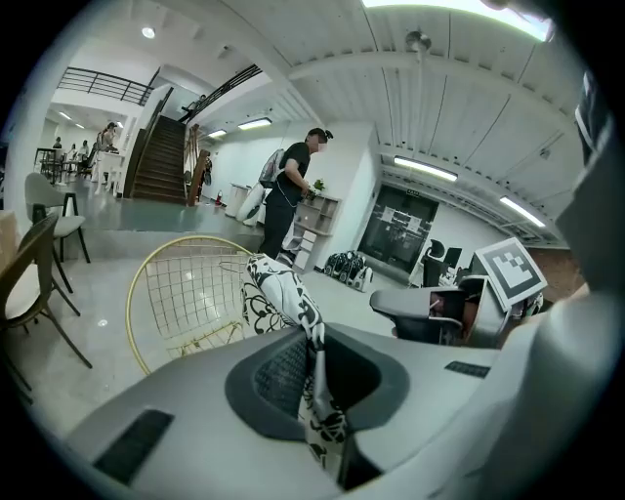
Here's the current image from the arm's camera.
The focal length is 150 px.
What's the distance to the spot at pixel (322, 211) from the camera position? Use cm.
That's 235.5 cm.
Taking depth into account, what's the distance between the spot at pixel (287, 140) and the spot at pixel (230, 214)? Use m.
I get 2.047 m.
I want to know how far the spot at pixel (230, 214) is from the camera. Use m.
Somewhere near 2.975 m.
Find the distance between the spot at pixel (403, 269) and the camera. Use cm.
The spot at pixel (403, 269) sits about 402.0 cm away.
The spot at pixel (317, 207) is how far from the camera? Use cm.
Maybe 241.4 cm.
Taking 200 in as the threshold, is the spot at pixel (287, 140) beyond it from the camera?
no
